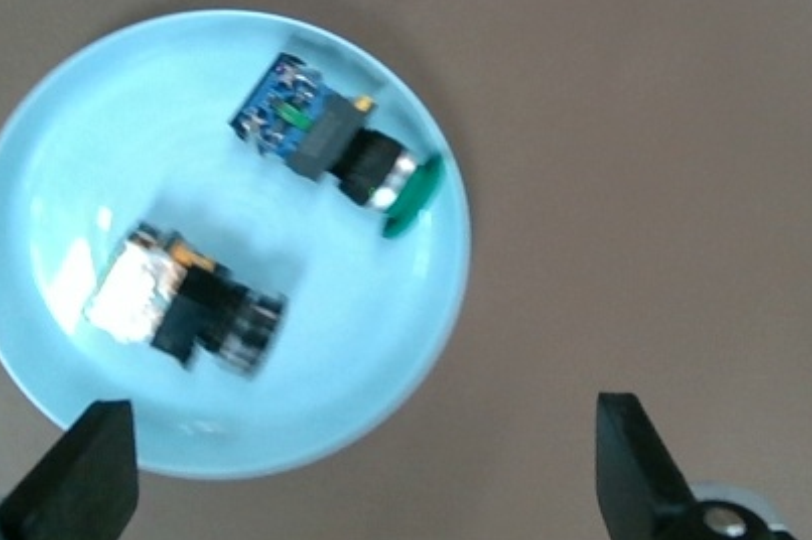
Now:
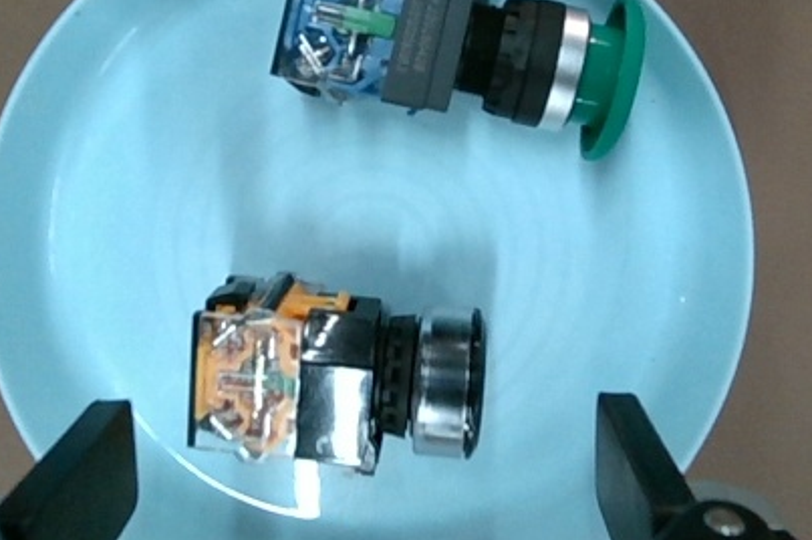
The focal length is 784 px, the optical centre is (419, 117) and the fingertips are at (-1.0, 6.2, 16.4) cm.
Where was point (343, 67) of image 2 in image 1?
[271, 136]
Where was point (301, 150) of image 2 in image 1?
[218, 161]
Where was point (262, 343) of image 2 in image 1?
[157, 273]
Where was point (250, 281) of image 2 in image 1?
[155, 229]
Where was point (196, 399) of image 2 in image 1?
[100, 291]
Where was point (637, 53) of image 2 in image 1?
[431, 193]
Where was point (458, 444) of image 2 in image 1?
[243, 370]
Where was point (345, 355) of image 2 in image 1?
[198, 294]
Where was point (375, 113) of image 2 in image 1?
[273, 161]
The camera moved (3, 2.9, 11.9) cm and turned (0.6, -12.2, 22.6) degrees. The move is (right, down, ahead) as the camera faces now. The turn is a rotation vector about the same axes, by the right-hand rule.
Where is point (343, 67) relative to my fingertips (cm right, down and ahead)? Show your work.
In image 1: (271, 136)
Lens distortion: small
Corrected for the turn = (271, 136) rotated by (-0.6, 12.2, -22.6) degrees = (455, 166)
Parallax in x = 455 - 343 = 112 px
Pixels from centre = 455 - 419 = 36 px
Depth = (focal length * move right - pixels from centre * move ahead) / parallax = (784 * 3 - 36 * 11.9) / 112 = (2352 - 428.4) / 112 = 1923.6 / 112 = 17.2 cm
Right of the camera = (x - centre x) * depth / focal length = (343 - 419) * 17.2 / 784 = -1.7 cm
Down from the camera = (y - centre y) * depth / focal length = (67 - 117) * 17.2 / 784 = -1.1 cm
Offset = (right, down, depth) - fingertips = (-1.7, -1.1, 17.2) - (-1.0, 6.2, 16.4) = (-0.7, -7.3, 0.8) cm
Between the fingers? no
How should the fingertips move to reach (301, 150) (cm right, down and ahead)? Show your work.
In image 1: (218, 161)
Lens distortion: small
Corrected for the turn = (218, 161) rotated by (-0.6, 12.2, -22.6) degrees = (418, 208)
Parallax in x = 418 - 301 = 117 px
Pixels from centre = 418 - 419 = -1 px
Depth = (focal length * move right - pixels from centre * move ahead) / parallax = (784 * 3 - (-1) * 11.9) / 117 = (2352 - (-11.9)) / 117 = 2363.9 / 117 = 20.2 cm
Right of the camera = (x - centre x) * depth / focal length = (301 - 419) * 20.2 / 784 = -3.0 cm
Down from the camera = (y - centre y) * depth / focal length = (150 - 117) * 20.2 / 784 = 0.9 cm
Offset = (right, down, depth) - fingertips = (-3.0, 0.9, 20.2) - (-1.0, 6.2, 16.4) = (-2.0, -5.3, 3.8) cm
Between the fingers? no
